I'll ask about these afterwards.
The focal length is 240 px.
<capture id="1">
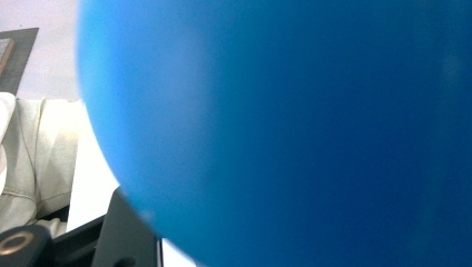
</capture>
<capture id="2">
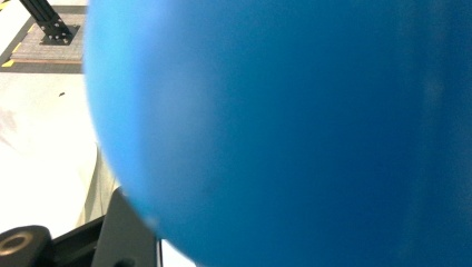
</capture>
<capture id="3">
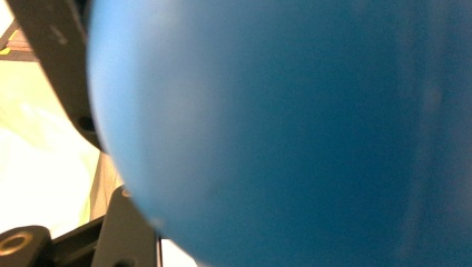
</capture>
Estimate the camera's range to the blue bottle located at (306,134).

It's 4.8 centimetres away.

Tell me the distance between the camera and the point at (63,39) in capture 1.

Roughly 134.3 centimetres from the viewpoint.

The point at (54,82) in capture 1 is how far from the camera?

Estimated at 115.5 centimetres.

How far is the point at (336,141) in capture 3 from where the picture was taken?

Approximately 4.7 centimetres.

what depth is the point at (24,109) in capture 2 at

Estimated at 38.3 centimetres.

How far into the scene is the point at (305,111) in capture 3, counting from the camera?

4.7 centimetres, roughly.

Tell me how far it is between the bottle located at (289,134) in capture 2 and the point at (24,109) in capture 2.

Estimated: 48.2 centimetres.

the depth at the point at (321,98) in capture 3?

Estimated at 4.6 centimetres.

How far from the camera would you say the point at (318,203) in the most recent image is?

Roughly 5.1 centimetres.

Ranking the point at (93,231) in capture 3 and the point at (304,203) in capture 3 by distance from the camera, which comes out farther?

The point at (93,231) in capture 3 is more distant.

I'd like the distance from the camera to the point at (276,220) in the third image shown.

The point at (276,220) in the third image shown sits about 5.3 centimetres away.

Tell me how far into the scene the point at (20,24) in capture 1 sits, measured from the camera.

It's roughly 142.3 centimetres from the lens.

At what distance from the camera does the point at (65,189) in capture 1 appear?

It's about 36.1 centimetres away.

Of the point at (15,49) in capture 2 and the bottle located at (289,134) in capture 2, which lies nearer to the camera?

That would be the bottle located at (289,134) in capture 2.

